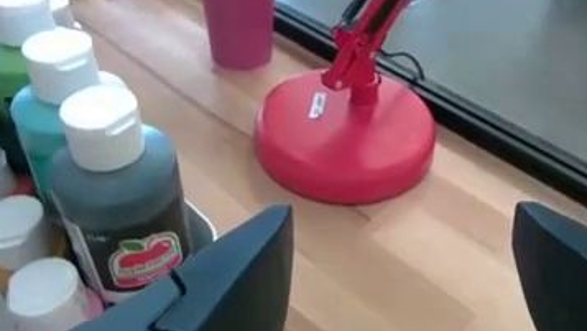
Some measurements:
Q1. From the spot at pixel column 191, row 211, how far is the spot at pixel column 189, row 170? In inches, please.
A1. 6.4 inches

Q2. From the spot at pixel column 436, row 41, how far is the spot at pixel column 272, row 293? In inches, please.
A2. 88.5 inches

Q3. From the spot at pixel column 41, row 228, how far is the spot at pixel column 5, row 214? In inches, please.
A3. 0.7 inches

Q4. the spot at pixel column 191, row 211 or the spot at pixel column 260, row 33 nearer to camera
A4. the spot at pixel column 191, row 211

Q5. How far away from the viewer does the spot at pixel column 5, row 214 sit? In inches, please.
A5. 10.2 inches

